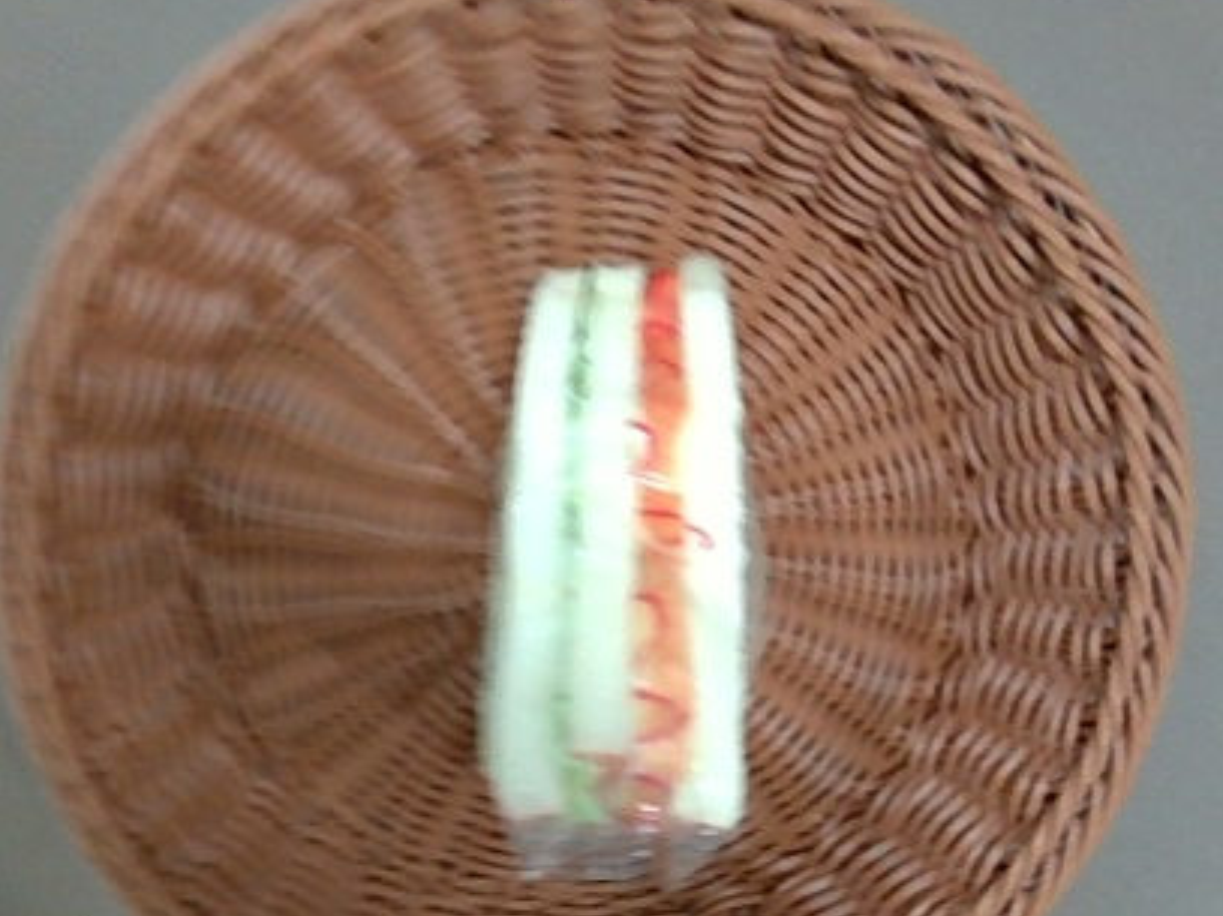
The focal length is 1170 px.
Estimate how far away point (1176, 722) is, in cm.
34.0
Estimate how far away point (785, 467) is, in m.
0.316
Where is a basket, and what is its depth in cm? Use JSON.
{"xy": [256, 421], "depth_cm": 31.9}
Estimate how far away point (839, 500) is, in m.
0.317
